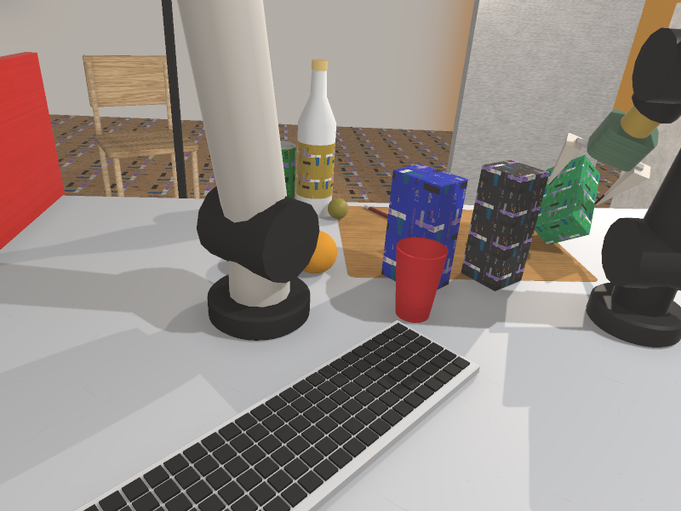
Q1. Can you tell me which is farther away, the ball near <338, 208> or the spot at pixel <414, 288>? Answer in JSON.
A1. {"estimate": "ball near <338, 208>"}

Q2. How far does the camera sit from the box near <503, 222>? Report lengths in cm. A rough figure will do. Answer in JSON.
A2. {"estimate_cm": 75}

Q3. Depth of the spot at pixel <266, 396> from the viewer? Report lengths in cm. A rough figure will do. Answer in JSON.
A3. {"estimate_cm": 55}

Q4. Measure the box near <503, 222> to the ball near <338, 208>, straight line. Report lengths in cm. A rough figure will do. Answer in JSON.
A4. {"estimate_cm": 35}

